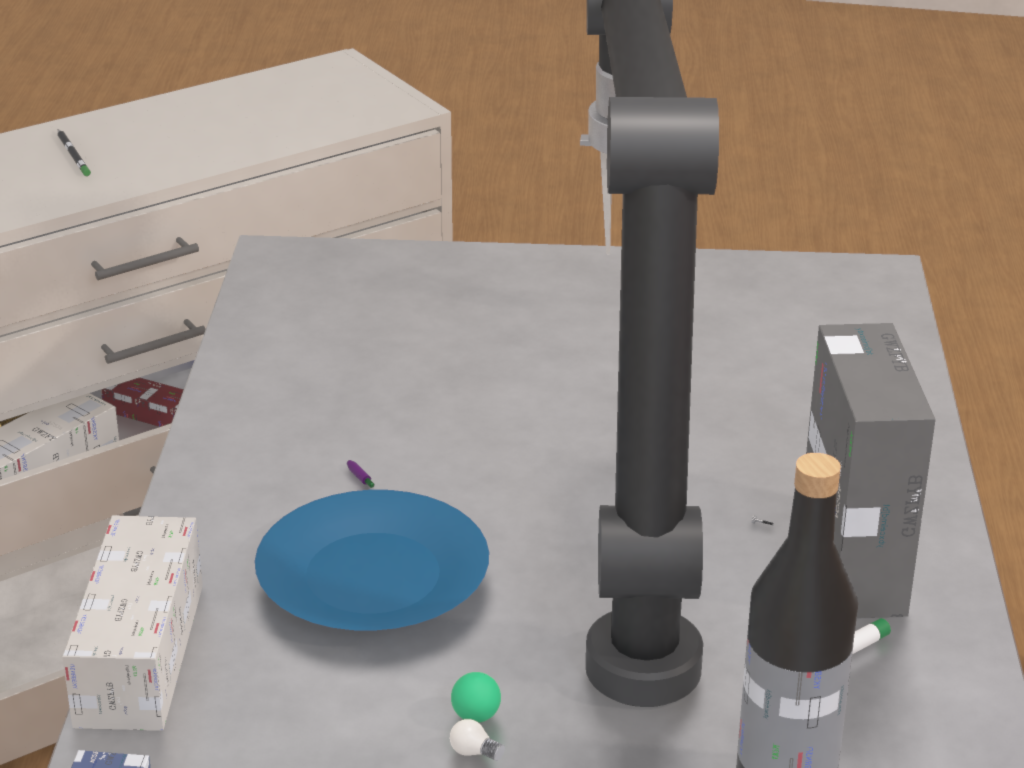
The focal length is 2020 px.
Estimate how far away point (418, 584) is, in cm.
174.5
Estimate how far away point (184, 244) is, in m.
2.449
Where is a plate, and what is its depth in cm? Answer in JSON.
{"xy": [372, 560], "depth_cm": 177.4}
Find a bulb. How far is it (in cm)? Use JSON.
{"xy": [474, 740], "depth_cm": 155.1}
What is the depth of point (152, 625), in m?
1.584
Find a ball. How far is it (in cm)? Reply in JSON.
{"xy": [476, 697], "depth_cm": 157.6}
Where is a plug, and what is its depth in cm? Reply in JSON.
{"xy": [360, 473], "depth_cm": 188.0}
